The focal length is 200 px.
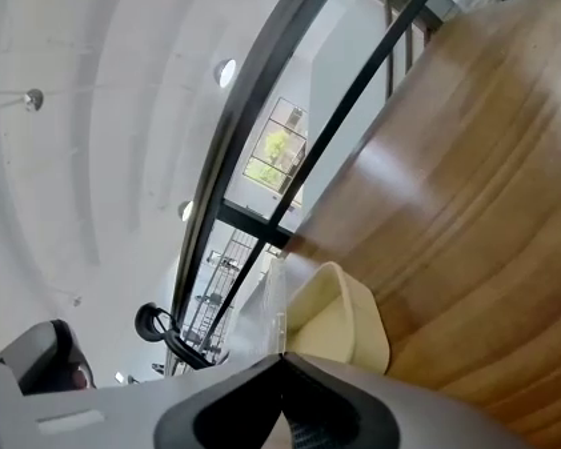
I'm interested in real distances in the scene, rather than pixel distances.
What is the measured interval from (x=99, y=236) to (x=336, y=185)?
16.817 feet

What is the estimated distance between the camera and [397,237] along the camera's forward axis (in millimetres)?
175

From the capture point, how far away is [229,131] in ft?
1.542

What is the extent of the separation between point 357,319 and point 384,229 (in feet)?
0.365

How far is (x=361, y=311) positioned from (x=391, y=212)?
0.392 ft

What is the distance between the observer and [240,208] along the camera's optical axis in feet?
1.992

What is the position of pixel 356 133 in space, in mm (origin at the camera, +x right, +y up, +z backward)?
(682, 843, -1735)

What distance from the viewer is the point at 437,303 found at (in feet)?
0.351

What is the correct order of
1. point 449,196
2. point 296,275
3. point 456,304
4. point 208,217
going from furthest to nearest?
1. point 208,217
2. point 296,275
3. point 449,196
4. point 456,304

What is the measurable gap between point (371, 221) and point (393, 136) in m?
0.148

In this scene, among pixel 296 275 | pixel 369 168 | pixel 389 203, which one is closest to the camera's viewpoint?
pixel 389 203

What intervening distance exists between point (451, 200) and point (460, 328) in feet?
0.332

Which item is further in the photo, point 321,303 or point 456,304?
point 321,303

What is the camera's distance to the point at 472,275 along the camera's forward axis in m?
0.093

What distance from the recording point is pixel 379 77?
4.870 feet

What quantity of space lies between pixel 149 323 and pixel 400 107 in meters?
1.088

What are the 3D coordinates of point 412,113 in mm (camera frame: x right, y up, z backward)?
(188, 167, -248)

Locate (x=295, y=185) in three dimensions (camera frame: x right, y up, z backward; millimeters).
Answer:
(39, 104, -540)

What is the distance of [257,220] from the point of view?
0.610 m

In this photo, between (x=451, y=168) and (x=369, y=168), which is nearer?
(x=451, y=168)

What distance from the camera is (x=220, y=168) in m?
0.519

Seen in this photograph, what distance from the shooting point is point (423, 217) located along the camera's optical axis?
0.513ft

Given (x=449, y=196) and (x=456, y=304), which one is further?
(x=449, y=196)
